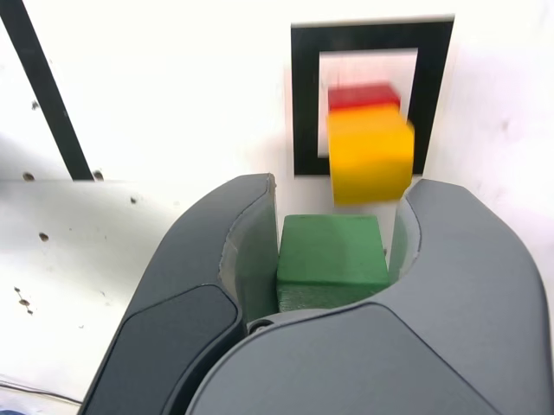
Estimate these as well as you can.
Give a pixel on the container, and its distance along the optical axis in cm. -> no container in view
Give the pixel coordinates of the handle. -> can't see any handle
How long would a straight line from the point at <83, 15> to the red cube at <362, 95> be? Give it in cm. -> 19 centimeters
